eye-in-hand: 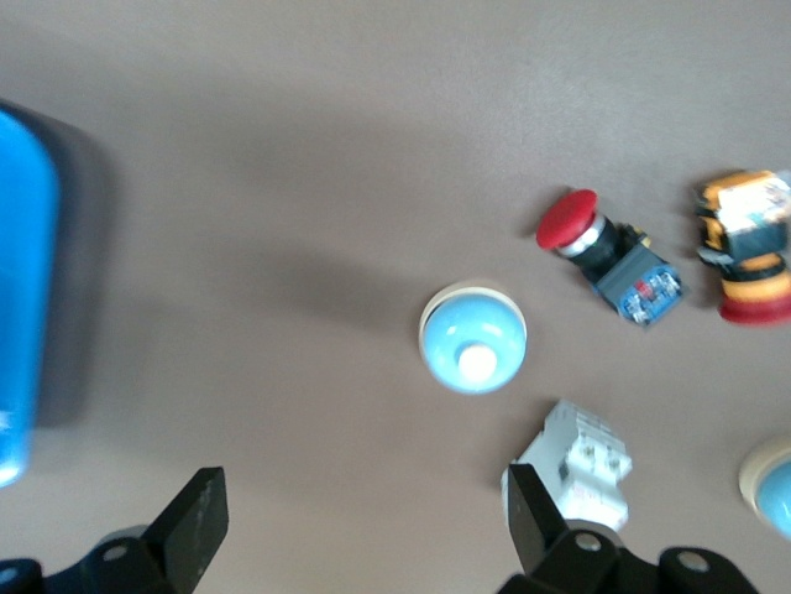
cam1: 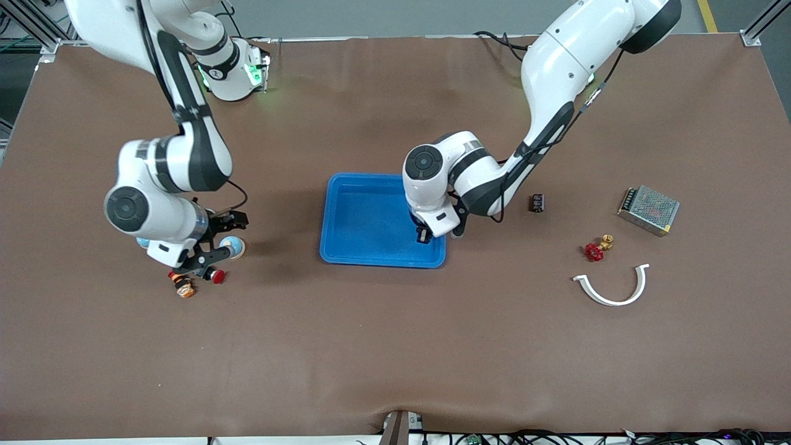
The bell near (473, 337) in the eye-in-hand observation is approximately 0.059 meters in width.
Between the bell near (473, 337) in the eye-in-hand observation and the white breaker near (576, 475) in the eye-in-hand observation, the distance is 0.098 meters.
